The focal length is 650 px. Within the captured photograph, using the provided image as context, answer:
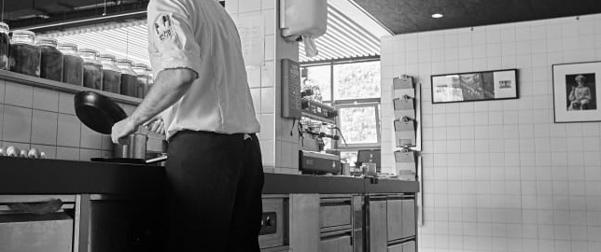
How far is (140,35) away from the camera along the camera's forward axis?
9.44 metres

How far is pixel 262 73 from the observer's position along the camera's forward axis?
3.97 meters

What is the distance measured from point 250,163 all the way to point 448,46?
5908 millimetres

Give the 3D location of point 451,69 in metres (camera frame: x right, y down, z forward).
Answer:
(1.73, -0.66, 7.69)

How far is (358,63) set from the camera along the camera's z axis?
10.5 meters

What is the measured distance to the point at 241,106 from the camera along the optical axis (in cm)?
218

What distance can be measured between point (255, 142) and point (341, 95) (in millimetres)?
8201

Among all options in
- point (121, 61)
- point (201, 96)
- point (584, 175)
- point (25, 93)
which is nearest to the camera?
point (201, 96)

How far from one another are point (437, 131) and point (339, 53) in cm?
298

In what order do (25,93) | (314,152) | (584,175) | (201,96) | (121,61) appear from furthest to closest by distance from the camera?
(584,175)
(314,152)
(121,61)
(25,93)
(201,96)

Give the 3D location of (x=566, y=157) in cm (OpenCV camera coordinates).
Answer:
(281, 33, 714)

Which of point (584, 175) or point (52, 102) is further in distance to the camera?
point (584, 175)

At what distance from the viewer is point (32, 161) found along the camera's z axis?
1592mm

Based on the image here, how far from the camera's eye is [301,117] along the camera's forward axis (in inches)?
166

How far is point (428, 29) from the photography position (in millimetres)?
7782

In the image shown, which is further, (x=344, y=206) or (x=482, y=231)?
(x=482, y=231)

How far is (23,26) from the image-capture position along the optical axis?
8.70 meters

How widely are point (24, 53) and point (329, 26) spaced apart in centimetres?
600

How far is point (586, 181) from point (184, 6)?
608cm

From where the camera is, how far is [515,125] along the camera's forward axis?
7337 millimetres

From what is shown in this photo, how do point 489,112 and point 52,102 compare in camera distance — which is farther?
point 489,112

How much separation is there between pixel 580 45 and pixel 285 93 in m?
4.48

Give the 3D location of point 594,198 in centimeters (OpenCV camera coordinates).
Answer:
(303, 75, 702)
